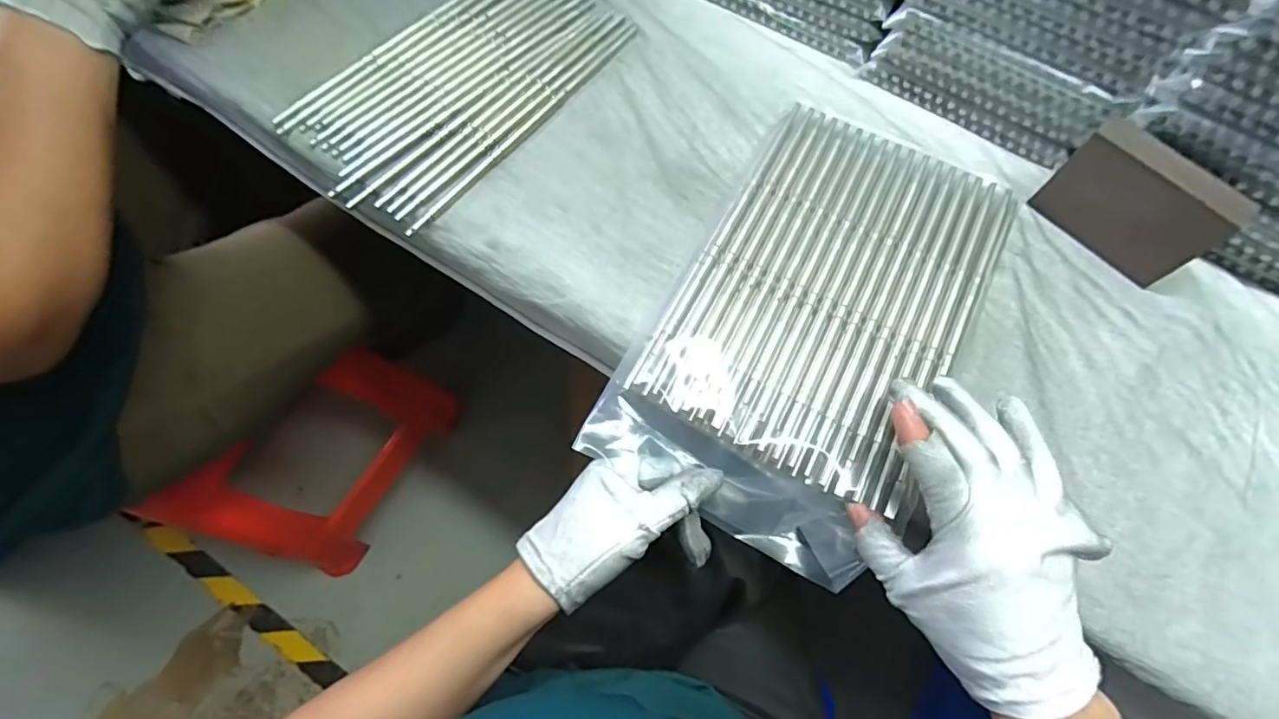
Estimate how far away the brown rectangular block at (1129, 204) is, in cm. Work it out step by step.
Endpoints: (1073, 151), (1210, 250)
Actual size ~ 11.1 cm
Apparent size = sqrt((1210 - 1073)**2 + (250 - 151)**2) = 169 px
Focal length ~ 550 px
Distance = focal length * actual size / apparent size = 550 * 11.1 / 169 = 36.1 cm
